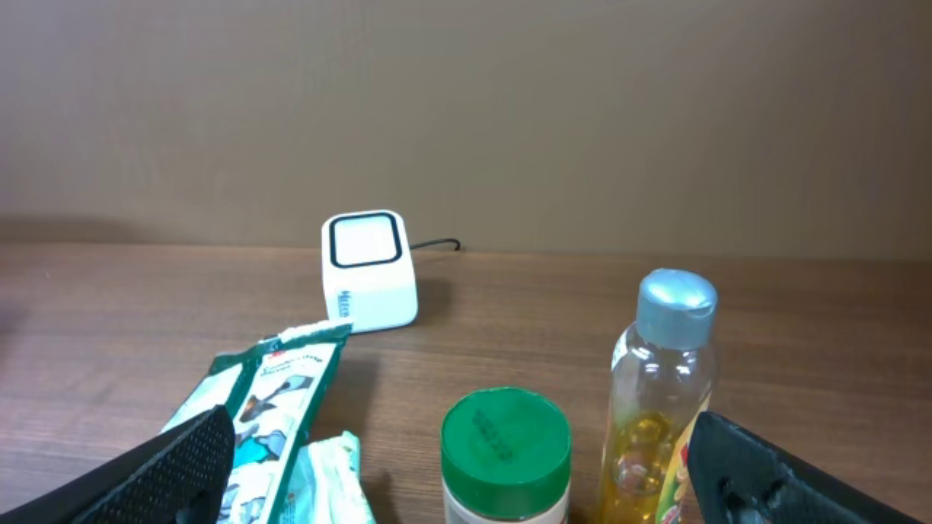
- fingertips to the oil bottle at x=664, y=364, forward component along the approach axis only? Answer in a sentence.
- Counting only the direction the gripper points, the oil bottle at x=664, y=364 is ahead of the jaw tips by 9.2 centimetres.
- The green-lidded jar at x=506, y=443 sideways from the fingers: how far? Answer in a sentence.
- The lateral shift required before the jaws line up with the green-lidded jar at x=506, y=443 is 2.1 centimetres right.
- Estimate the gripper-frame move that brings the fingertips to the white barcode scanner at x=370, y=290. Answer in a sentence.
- The fingertips will meet the white barcode scanner at x=370, y=290 after a gripper-frame move of 9.0 centimetres left, 14.5 centimetres down and 33.1 centimetres forward.
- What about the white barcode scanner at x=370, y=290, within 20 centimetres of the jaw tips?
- No.
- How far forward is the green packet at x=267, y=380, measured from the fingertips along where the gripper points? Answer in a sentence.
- Measured along the approach axis, the fingertips are short of the green packet at x=267, y=380 by 20.8 centimetres.
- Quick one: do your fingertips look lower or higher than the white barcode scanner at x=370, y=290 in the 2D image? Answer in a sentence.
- In the 2D image, the fingertips appear lower than the white barcode scanner at x=370, y=290.
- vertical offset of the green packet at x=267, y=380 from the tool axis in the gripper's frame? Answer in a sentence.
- The up/down move of the end effector in its own frame that lines it up with the green packet at x=267, y=380 is 15.5 centimetres down.
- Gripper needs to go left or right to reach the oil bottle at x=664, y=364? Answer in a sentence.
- For alignment with the oil bottle at x=664, y=364, the direction of travel is right.
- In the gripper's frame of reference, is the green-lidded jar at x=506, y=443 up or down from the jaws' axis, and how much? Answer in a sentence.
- The up/down offset of the green-lidded jar at x=506, y=443 from the tool axis, in the tool frame, is 10.1 centimetres down.
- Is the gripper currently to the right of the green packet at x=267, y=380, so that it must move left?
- Yes.
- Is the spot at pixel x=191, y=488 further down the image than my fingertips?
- Yes.
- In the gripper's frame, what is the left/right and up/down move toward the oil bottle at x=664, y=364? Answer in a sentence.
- In the gripper's frame, pointing the fingers straight at the oil bottle at x=664, y=364 calls for a shift of 8.6 centimetres right and 5.2 centimetres down.
